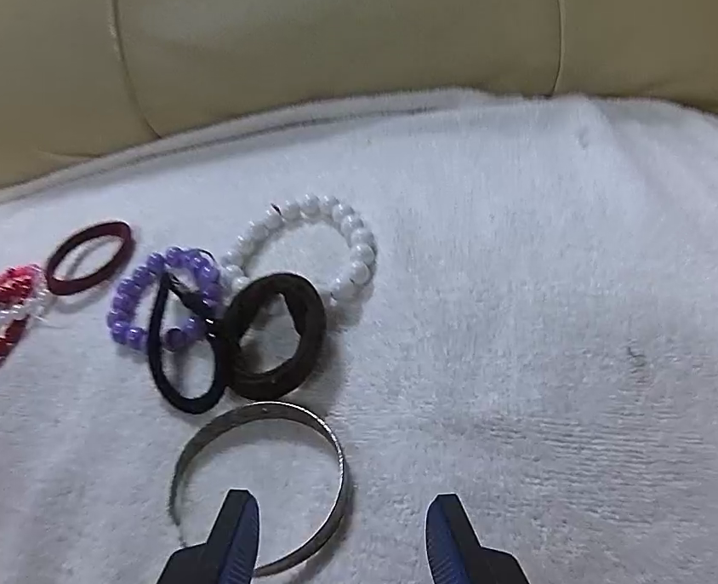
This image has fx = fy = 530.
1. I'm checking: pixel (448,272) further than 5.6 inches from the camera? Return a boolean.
True
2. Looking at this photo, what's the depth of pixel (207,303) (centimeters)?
That's 20.3 centimeters.
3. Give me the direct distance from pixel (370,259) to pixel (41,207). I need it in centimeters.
Around 26.2 centimeters, point to point.
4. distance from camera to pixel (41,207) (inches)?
Roughly 12.8 inches from the viewpoint.
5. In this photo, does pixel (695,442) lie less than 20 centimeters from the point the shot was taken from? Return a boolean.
True
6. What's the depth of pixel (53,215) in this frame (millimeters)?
Around 309 millimeters.
